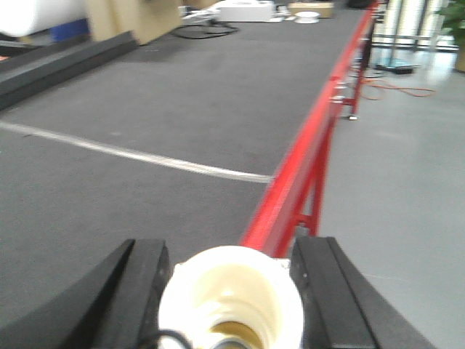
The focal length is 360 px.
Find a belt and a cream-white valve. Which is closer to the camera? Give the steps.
Belt: at (146, 109), depth ≈ 106.3 cm
Cream-white valve: at (232, 291), depth ≈ 14.0 cm
Depths: 14.0 < 106.3
Answer: cream-white valve
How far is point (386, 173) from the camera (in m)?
2.001
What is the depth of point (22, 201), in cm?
71.4
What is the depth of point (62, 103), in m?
1.148
